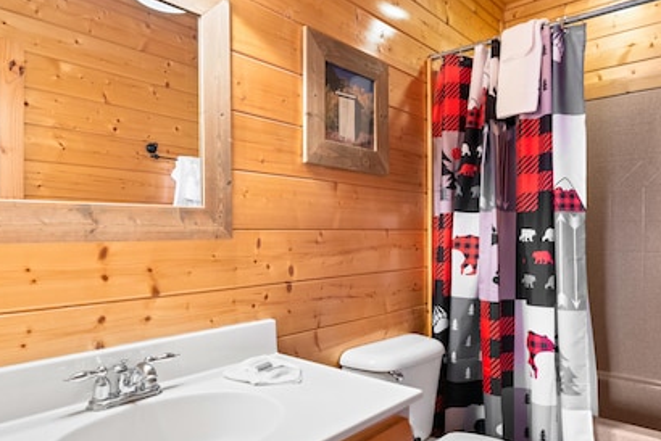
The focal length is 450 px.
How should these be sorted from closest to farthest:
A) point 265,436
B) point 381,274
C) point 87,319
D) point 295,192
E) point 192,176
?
point 265,436
point 87,319
point 192,176
point 295,192
point 381,274

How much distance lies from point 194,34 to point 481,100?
1.12 meters

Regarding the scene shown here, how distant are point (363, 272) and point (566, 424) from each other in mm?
897

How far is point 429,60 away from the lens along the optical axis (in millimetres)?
2097

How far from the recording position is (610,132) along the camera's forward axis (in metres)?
2.31

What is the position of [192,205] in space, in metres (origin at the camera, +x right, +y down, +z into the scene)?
(-0.35, -0.03, 1.22)

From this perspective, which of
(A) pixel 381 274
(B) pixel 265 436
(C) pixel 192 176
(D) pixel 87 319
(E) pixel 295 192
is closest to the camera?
(B) pixel 265 436

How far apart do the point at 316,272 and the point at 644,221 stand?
5.74ft

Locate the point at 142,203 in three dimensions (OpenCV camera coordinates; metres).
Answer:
(-0.45, -0.03, 1.14)

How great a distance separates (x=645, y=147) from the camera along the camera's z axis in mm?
2195

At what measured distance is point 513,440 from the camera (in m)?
1.63

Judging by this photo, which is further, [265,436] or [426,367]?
[426,367]

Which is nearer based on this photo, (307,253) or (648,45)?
(307,253)

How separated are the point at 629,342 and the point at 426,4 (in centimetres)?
192

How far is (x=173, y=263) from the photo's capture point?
3.88 ft

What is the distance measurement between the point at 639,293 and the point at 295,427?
2.09 meters

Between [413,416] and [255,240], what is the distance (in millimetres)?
844

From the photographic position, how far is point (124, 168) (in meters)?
1.13

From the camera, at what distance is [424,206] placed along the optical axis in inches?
80.9

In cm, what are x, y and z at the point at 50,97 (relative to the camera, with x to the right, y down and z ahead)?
(-59, -26, 104)

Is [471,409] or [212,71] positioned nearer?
[212,71]

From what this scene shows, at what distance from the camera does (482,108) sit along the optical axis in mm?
1833

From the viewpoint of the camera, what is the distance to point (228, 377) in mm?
1128
